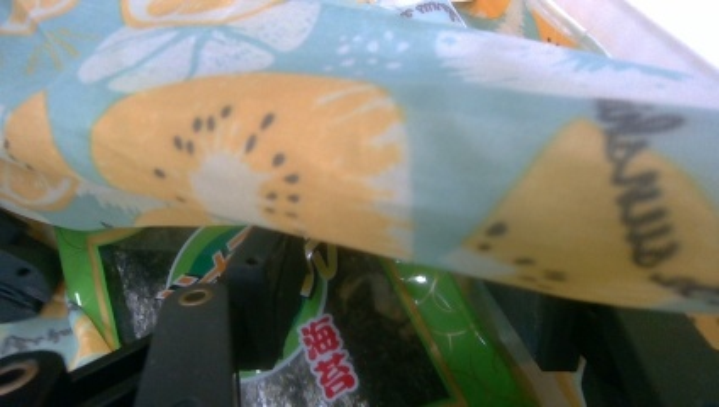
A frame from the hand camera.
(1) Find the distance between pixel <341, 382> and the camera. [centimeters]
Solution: Roughly 9.9 cm from the viewpoint.
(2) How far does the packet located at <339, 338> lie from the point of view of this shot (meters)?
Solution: It's 0.103 m away.
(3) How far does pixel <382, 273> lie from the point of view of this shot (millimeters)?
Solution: Estimated at 108 mm.
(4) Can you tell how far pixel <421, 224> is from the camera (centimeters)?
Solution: Estimated at 5.4 cm.
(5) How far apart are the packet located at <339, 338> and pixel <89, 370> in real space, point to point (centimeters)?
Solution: approx 5.9 cm
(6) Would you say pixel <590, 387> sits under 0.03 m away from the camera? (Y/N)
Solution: N
